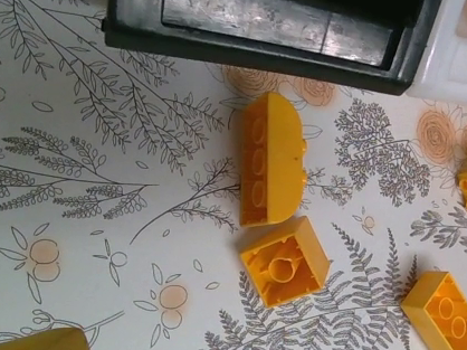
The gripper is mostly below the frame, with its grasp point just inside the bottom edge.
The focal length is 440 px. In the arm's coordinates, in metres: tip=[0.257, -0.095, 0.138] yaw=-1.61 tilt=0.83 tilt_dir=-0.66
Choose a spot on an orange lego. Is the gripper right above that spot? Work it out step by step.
Orange lego: at (436, 306)
Going straight down, the gripper lands at: (158, 308)
Gap right in the image ≈ 0.160 m
Gap up in the image ≈ -0.007 m
Image right, in the arm's axes = (cos(yaw), sin(yaw)) = (cos(-1.61), sin(-1.61)) = (-0.039, -0.999)
Image up, in the arm's axes = (-sin(yaw), cos(yaw)) = (0.999, -0.039)
Move = gap right × image right + gap up × image up = 0.160 × (-0.039, -0.999) + (-0.007) × (0.999, -0.039) = (-0.013, -0.160) m
Target = tip + move = (0.257, -0.095) + (-0.013, -0.160) = (0.244, -0.255) m
Distance to move = √((-0.013)² + (-0.160)²) = 0.161 m
Lined up (within 0.02 m)? 0.161 ≥ 0.02, so no
